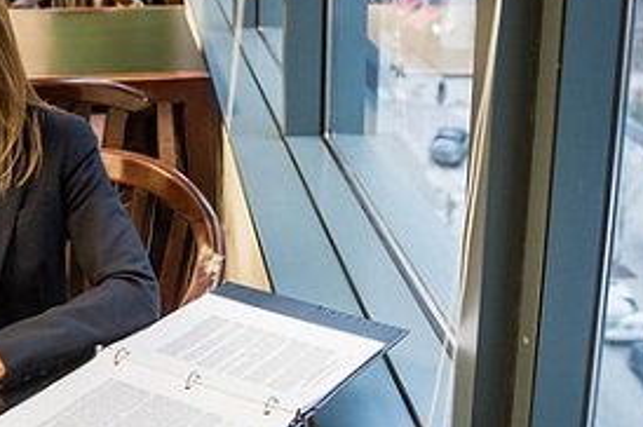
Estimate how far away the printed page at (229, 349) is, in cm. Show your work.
Opposite edges: (105, 354), (388, 343)
Real span ≈ 32.2 cm
Span in the image = √((388 - 105)² + (354 - 343)²) = 283 px
Focal length ≈ 1070 px
Depth = focal length · real span / span in the image = 1070 · 32.2 / 283 = 121.7 cm
